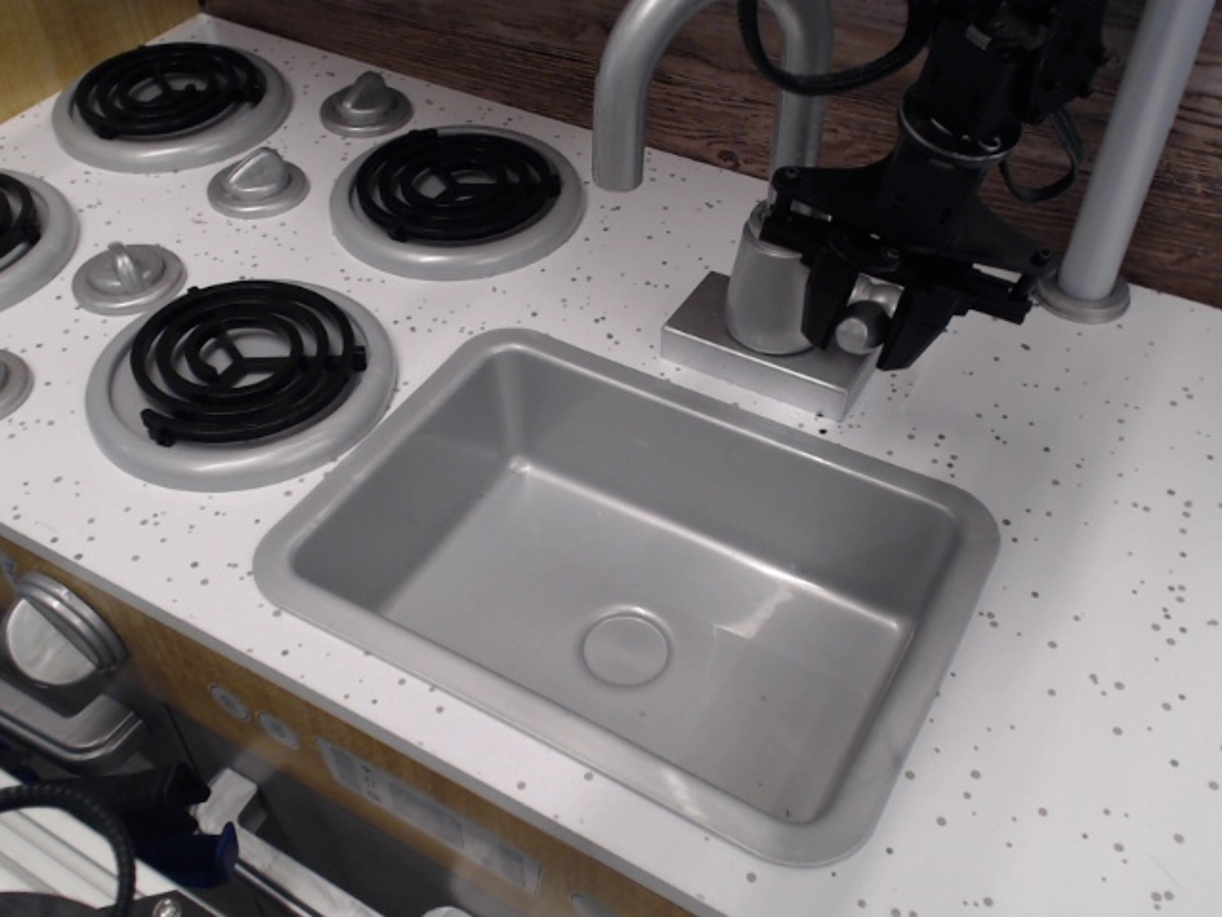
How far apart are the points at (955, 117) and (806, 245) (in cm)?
8.0
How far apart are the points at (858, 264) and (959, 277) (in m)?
0.036
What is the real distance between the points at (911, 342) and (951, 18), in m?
0.128
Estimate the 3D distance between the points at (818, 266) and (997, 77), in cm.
9.9
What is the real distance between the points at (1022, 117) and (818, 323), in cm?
11.3
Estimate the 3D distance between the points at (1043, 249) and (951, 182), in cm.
5.2
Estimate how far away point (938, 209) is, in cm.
39.0
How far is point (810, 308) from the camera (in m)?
0.441
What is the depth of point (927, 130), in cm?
36.6
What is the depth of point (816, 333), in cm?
45.0
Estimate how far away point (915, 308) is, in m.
0.427
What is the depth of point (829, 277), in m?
0.424
